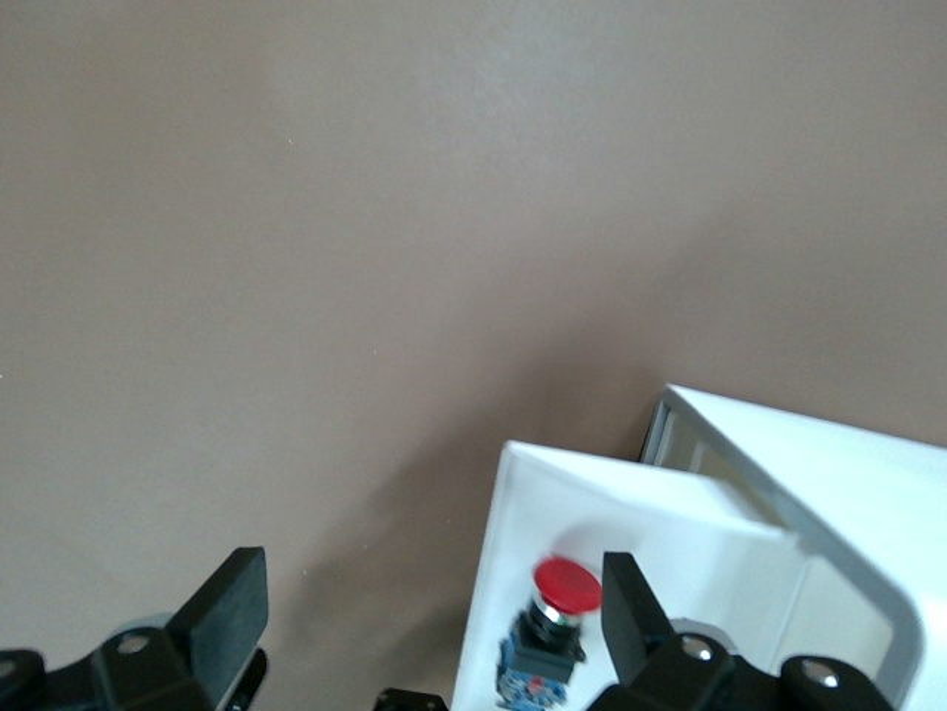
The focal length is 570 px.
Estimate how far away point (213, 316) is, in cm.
45.0
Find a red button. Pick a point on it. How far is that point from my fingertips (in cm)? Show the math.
Where the fingertips would meet: at (439, 566), depth: about 16.4 cm
Red button: at (570, 588), depth: about 27.8 cm
Forward = object depth - fingertip depth = 27.8 - 16.4 = 11.4 cm
Right of the fingertips: about 5.6 cm
Down from the fingertips: about 5.3 cm
Straight-line distance = sqrt(forward^2 + right^2 + down^2) = sqrt(11.4^2 + 5.6^2 + 5.3^2) = 13.8 cm
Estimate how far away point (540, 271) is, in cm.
42.4
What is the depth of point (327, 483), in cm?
48.3
